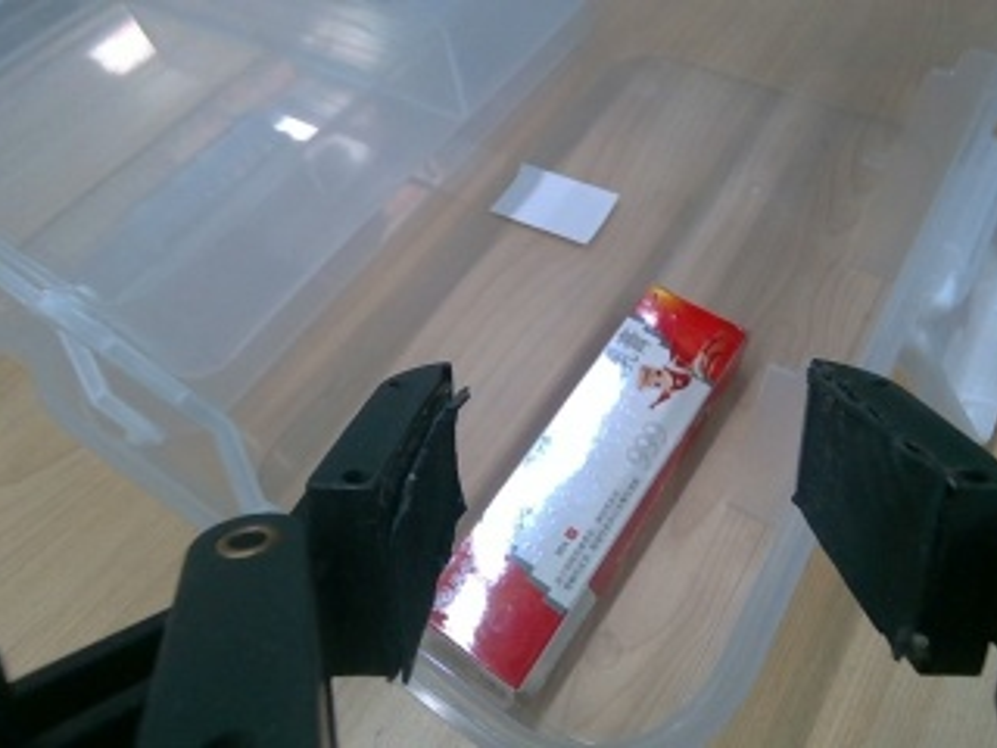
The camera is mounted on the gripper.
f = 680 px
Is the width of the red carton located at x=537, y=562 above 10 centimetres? nope
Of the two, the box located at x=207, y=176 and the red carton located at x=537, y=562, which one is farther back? The box is more distant.
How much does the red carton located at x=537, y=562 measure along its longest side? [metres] I'd guess 0.140 metres.
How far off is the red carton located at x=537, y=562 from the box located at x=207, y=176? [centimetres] Looks like 28.1 centimetres.
